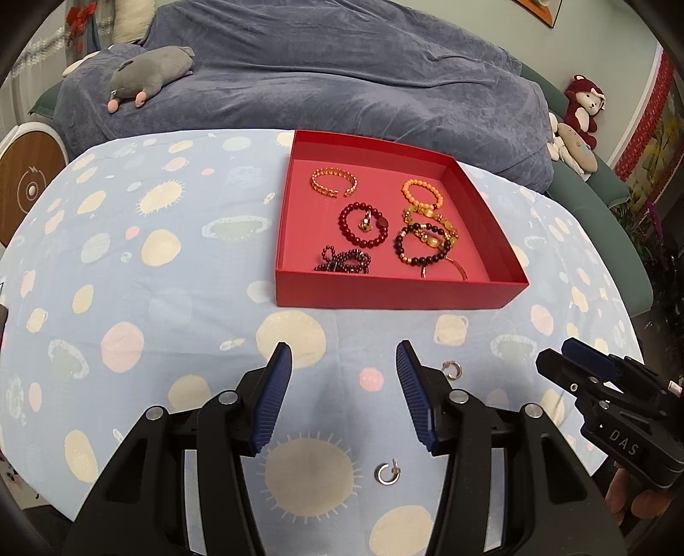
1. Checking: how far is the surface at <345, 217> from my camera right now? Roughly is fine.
28 centimeters
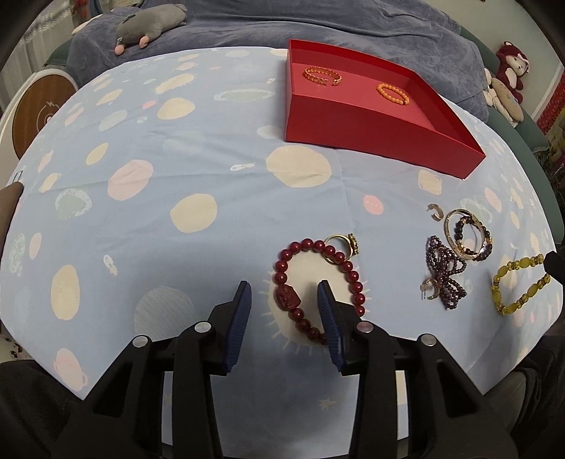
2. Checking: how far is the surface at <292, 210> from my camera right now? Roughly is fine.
15 centimeters
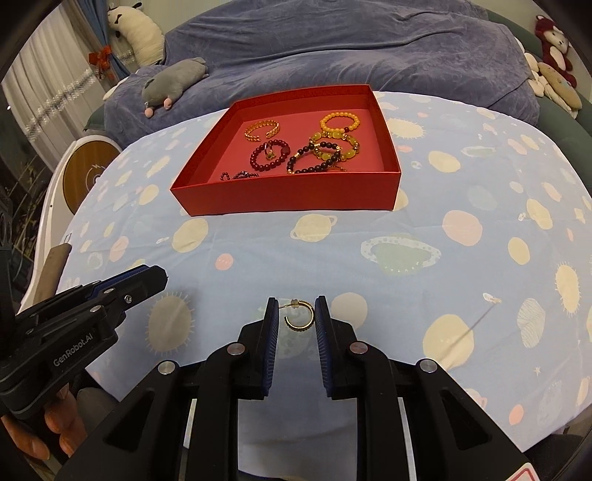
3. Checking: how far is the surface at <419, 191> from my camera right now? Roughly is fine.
22 centimeters
